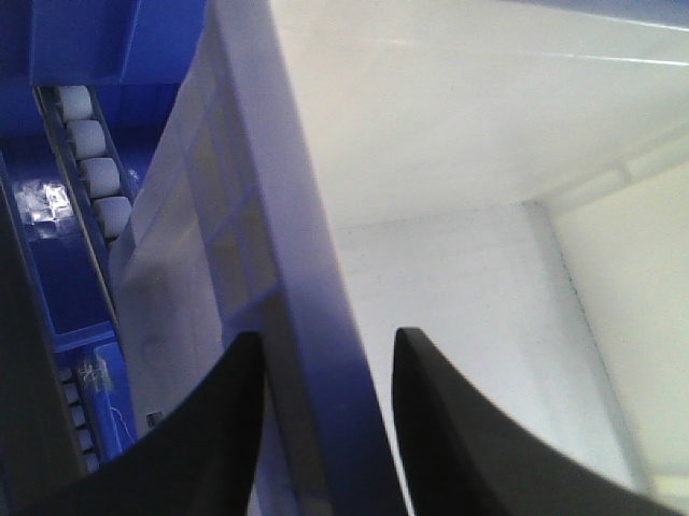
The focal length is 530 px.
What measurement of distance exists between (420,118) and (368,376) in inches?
5.67

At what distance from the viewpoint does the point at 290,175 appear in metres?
0.113

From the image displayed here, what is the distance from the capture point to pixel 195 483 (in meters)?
0.067

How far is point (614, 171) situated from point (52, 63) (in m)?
0.400

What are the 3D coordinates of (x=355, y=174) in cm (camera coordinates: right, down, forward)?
(1.5, -3.2, 26.3)

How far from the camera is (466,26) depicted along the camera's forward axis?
16.6 centimetres

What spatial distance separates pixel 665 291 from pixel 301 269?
36.7 centimetres

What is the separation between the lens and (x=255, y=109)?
0.377 ft

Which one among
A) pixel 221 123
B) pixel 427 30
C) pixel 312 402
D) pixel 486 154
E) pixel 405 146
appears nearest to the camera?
pixel 312 402

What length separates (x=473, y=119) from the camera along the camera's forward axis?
239 mm

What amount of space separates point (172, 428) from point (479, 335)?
0.320 meters

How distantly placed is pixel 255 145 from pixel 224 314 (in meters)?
0.046

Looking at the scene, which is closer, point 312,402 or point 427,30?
point 312,402

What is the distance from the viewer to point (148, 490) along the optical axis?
6.4 centimetres

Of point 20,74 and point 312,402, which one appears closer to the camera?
point 312,402

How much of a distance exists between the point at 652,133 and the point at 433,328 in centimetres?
18.6

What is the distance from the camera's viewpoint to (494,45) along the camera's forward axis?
0.596 ft

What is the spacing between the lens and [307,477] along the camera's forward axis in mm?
105

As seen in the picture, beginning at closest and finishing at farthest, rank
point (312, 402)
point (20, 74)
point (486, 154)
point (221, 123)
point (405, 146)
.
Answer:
point (312, 402), point (221, 123), point (405, 146), point (486, 154), point (20, 74)

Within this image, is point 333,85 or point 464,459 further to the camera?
point 333,85

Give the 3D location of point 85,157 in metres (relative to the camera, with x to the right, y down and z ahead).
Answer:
(-0.155, -0.053, 0.352)

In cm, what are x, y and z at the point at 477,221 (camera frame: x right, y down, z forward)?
(11.5, -1.3, 40.3)

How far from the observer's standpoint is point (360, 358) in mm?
104
